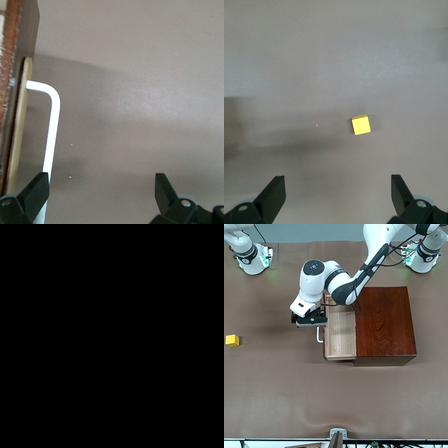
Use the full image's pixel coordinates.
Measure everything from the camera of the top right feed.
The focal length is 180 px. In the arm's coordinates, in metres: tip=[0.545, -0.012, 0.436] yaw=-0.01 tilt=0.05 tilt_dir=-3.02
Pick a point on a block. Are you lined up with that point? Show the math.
Block: pixel (361, 124)
Going straight down, the gripper lands at: (352, 114)
Gap right in the picture ≈ 0.029 m
Gap up in the picture ≈ -0.026 m
Picture right, in the arm's axes = (cos(yaw), sin(yaw)) = (cos(-0.01), sin(-0.01)) = (1.000, -0.010)
Picture up, in the arm's axes = (-sin(yaw), cos(yaw)) = (0.010, 1.000)
Move = gap right × picture right + gap up × picture up = 0.029 × (1.000, -0.010) + (-0.026) × (0.010, 1.000) = (0.029, -0.026) m
Goal = tip + move = (0.545, -0.012) + (0.029, -0.026) = (0.574, -0.038) m
Length of the move = √(0.029² + (-0.026)²) = 0.039 m
Lined up (within 0.02 m)? 0.039 ≥ 0.02, so no
